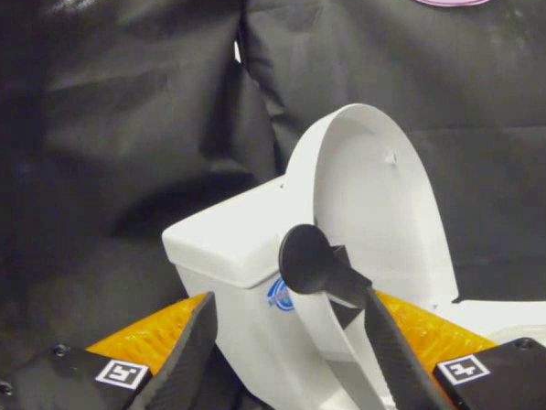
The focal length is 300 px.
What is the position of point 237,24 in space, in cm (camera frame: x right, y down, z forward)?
(-8.3, -42.3, 51.0)

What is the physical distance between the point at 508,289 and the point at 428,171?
17.64 inches

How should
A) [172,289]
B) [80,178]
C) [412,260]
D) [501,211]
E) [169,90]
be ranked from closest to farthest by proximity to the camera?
1. [80,178]
2. [172,289]
3. [169,90]
4. [412,260]
5. [501,211]

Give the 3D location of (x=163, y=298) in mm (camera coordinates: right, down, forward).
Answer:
(-136, 133, 336)

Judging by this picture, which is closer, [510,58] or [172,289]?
[172,289]

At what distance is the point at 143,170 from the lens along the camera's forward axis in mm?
341

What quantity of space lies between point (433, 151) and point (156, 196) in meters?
0.531

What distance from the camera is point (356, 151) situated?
33.6cm

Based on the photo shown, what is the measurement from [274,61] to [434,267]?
1.905 ft

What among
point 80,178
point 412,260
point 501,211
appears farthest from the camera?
point 501,211

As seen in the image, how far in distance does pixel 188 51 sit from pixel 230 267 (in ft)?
1.371

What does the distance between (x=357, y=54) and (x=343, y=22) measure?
93mm

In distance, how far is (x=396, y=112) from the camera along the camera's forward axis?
55.5 centimetres

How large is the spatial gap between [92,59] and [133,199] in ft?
0.763

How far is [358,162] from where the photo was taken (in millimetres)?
341

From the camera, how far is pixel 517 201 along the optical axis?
1.650 ft

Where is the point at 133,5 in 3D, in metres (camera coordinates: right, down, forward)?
(-0.234, -0.352, 0.334)

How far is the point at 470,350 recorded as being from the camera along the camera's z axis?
7.7 cm

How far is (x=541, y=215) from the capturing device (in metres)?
0.482

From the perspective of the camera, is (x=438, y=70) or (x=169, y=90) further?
(x=438, y=70)

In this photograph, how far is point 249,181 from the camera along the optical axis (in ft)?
1.519

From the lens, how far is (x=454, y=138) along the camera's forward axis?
1.717 feet

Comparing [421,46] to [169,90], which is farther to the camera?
[421,46]
